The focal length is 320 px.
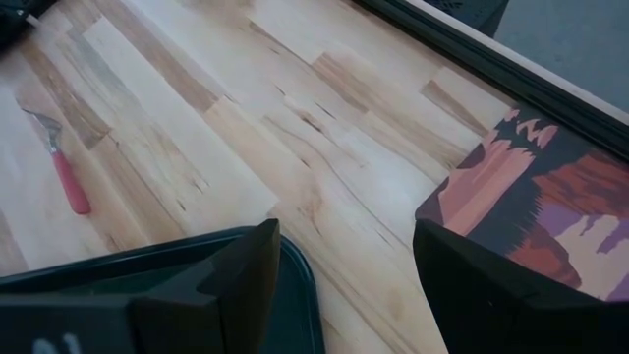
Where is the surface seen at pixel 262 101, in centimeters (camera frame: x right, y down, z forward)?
(-6.4, -9.1, 37.1)

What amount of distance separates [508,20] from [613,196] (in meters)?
1.36

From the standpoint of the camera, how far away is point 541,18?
1289mm

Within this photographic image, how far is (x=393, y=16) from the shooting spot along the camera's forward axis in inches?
14.10

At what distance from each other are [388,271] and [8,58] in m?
0.64

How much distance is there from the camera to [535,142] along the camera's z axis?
0.29 metres

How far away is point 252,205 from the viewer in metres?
0.33

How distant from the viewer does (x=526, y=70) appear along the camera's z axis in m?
0.30

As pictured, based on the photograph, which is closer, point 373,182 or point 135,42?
point 373,182

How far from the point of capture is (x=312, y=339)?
0.908 feet

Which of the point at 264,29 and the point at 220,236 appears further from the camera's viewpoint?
the point at 264,29

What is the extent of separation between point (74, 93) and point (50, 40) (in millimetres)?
126

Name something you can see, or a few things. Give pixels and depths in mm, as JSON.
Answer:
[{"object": "picture card", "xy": [532, 206], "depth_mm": 273}, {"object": "fork", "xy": [60, 161], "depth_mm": 403}]

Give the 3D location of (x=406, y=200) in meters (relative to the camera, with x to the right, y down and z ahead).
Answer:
(0.083, 0.019, 0.303)

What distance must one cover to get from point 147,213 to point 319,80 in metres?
0.24

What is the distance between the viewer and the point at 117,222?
36.2 cm

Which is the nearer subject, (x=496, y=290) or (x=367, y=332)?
(x=496, y=290)

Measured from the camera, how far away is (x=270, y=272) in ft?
0.31
